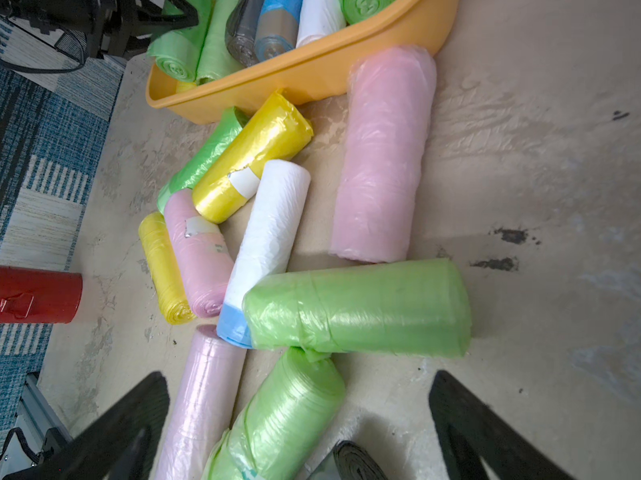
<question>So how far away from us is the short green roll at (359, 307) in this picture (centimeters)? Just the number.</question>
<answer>15.8</answer>
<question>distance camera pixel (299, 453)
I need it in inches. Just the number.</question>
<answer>6.8</answer>
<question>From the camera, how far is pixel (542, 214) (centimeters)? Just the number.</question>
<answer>16.9</answer>
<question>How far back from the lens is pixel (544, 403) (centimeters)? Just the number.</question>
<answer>15.1</answer>
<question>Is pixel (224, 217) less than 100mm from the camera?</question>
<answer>no</answer>
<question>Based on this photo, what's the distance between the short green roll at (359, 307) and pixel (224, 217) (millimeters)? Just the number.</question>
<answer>187</answer>
